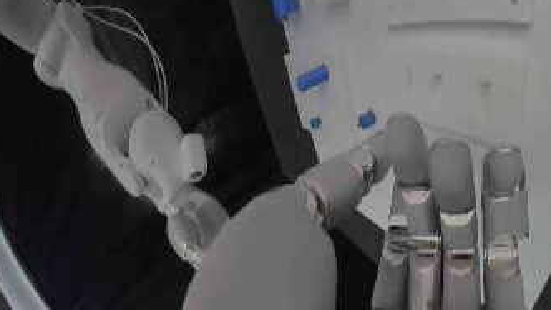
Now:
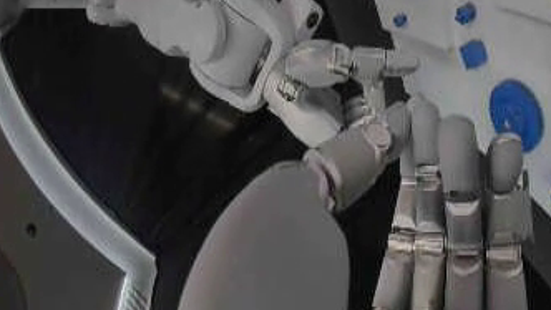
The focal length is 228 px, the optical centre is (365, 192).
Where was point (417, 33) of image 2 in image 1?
[329, 135]
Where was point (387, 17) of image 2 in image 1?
[306, 119]
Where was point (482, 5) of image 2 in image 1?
[379, 113]
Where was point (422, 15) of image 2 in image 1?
[333, 120]
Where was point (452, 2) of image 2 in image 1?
[356, 110]
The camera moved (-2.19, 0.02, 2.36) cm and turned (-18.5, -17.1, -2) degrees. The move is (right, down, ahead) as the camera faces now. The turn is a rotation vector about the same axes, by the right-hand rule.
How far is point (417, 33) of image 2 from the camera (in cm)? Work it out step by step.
In image 1: (329, 135)
Lens distortion: too large to triangulate
Estimated depth: about 26.4 cm
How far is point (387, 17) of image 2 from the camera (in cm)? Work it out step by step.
In image 1: (306, 119)
Lens distortion: too large to triangulate
Estimated depth: about 30.4 cm
